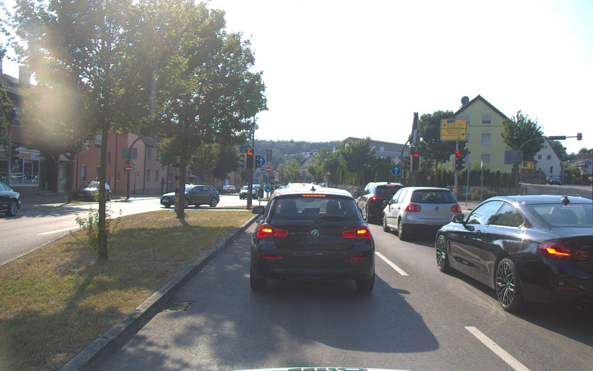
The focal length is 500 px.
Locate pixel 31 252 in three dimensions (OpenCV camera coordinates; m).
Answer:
(-5.24, 1.29, 9.67)

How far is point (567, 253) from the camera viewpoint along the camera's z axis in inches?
215

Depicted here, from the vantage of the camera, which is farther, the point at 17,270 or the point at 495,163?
the point at 495,163

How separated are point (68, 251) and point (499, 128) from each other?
226ft

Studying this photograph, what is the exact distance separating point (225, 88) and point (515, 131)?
167ft

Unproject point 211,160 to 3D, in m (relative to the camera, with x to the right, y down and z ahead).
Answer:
(-14.08, -3.32, 78.36)

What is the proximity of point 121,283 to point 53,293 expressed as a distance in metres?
0.88

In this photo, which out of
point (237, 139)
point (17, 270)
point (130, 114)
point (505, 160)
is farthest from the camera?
point (505, 160)

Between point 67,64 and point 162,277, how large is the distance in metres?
3.54

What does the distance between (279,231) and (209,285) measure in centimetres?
158

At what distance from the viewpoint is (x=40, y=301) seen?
5.70 m

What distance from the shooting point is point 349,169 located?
210ft

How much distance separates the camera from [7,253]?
10.2 metres

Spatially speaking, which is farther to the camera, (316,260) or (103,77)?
(103,77)

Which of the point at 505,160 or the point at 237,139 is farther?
the point at 505,160

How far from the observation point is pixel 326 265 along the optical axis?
254 inches

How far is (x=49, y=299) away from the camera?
5762 millimetres

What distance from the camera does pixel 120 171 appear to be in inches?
2184

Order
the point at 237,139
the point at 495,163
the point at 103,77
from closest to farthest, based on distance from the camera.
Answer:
the point at 103,77 → the point at 237,139 → the point at 495,163

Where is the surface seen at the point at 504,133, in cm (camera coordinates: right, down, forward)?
(2504, -578, 6144)

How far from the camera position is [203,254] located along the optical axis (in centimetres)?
974

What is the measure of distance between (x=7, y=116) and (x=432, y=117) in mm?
42810

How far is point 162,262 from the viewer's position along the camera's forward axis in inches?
338
